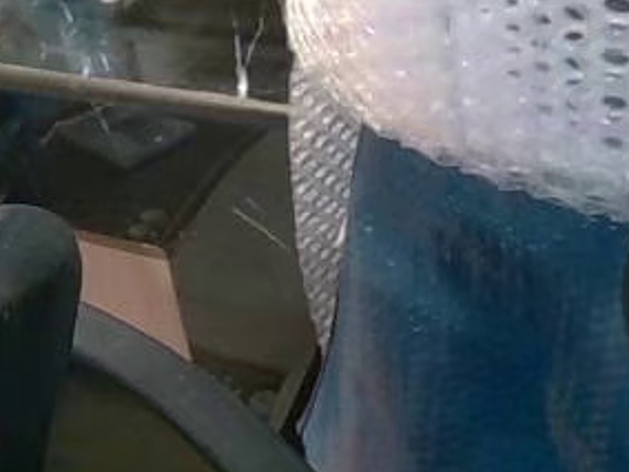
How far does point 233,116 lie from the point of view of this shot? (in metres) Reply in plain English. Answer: Point 233,116 sits about 0.368 meters away.
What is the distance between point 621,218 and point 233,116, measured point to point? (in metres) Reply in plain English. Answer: That's roughly 0.213 meters.
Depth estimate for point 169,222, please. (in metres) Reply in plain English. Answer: 0.435 meters from the camera.
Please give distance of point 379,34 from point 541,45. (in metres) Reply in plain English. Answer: About 0.036 meters apart.
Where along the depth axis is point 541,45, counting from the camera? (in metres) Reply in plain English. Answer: That's 0.160 meters.
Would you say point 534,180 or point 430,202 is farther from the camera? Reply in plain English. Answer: I think point 430,202.
